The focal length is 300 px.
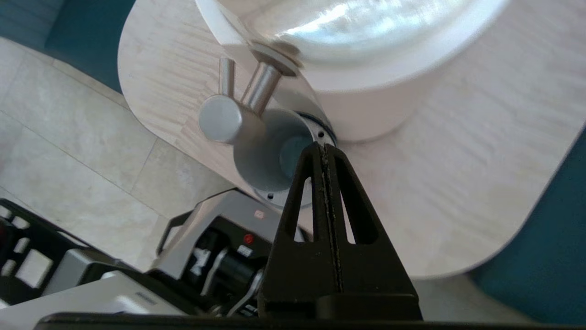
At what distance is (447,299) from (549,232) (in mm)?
505

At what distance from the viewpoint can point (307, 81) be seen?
7.00 inches

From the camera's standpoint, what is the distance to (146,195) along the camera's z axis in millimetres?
1324

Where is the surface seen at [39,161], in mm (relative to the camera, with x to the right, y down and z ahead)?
(-1284, -22, 1478)

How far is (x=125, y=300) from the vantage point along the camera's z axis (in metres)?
0.485

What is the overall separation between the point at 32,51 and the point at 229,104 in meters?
1.956

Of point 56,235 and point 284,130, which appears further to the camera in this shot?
point 56,235

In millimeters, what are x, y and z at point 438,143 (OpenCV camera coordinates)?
(185, -29, 378)

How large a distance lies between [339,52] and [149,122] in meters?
0.399

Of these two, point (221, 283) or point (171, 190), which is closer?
point (221, 283)

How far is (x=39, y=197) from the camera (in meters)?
1.474

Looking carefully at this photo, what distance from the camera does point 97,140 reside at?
139.3 cm

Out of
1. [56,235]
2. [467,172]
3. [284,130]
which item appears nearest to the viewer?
[284,130]

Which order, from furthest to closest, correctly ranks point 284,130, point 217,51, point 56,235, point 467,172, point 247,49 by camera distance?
point 56,235, point 217,51, point 467,172, point 284,130, point 247,49

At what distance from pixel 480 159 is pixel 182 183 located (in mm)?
1160

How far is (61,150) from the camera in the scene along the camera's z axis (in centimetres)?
144.7

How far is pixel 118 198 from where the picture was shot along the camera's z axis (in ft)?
4.459

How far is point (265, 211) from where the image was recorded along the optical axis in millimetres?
934

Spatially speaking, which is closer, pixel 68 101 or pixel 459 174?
pixel 459 174

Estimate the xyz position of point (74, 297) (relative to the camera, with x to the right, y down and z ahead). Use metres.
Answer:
(-0.317, 0.190, 0.424)

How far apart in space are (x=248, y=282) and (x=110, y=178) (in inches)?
34.15

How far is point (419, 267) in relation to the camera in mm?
376

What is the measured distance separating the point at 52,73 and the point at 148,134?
0.660m
